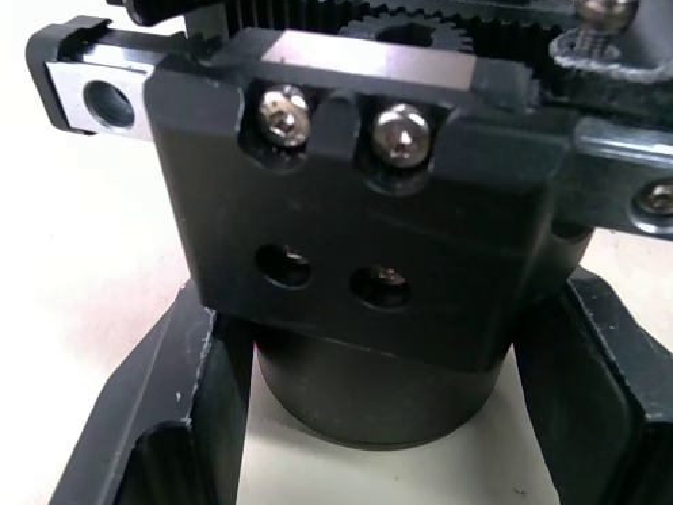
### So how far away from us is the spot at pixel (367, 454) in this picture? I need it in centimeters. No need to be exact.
9 centimeters

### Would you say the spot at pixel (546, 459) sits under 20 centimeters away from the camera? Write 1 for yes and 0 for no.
1

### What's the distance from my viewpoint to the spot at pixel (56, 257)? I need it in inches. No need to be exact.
5 inches

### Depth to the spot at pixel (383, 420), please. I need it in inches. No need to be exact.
3 inches

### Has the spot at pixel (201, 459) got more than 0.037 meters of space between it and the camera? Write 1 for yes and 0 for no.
1

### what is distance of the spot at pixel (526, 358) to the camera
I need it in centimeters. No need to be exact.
8 centimeters

